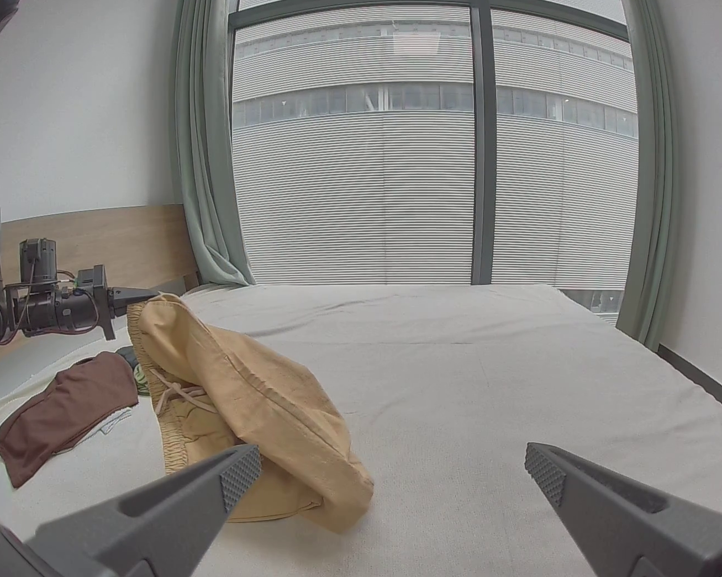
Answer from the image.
[INFO] the surface at column 514, row 297 / the surface at column 365, row 242 distance: 2.7 feet.
[INFO] camera depth of the surface at column 279, row 141: 4.8 feet.
[INFO] measured distance the surface at column 279, row 141 to the surface at column 610, row 161: 6.1 feet.
